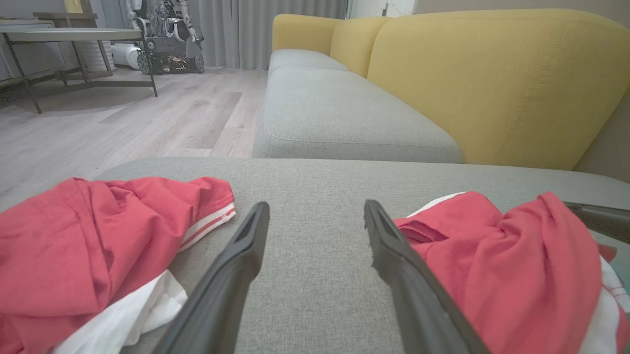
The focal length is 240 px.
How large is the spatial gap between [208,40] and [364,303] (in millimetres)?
3835

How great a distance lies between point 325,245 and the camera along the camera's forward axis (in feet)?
0.766

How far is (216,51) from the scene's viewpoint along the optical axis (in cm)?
318.5

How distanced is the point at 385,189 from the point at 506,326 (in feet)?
0.701

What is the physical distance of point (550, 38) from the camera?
1.612 feet

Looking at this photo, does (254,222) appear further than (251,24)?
No

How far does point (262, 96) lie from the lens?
2.196 meters

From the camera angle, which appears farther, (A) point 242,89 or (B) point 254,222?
(A) point 242,89

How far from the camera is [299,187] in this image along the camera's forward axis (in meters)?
0.320

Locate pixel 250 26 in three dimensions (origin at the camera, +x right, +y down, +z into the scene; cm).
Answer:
(-85.3, -211.8, 310.0)

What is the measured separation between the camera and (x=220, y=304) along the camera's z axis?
2.46 inches

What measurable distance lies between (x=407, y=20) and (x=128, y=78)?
8.617 ft

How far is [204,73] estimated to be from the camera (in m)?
2.826

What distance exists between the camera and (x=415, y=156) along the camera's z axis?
61.4cm

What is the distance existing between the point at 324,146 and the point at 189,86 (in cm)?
223.3

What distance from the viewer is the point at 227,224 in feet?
0.814

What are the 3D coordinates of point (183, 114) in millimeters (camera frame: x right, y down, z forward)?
(-886, -493, 1589)

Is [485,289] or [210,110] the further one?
[210,110]

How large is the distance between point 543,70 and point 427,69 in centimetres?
42.6

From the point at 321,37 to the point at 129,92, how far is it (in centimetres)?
186.7

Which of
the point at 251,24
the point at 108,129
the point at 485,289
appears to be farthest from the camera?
the point at 251,24

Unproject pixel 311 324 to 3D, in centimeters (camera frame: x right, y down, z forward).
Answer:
(-0.3, 9.9, 17.2)

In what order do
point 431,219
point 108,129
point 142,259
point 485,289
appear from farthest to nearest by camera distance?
point 108,129 → point 431,219 → point 142,259 → point 485,289
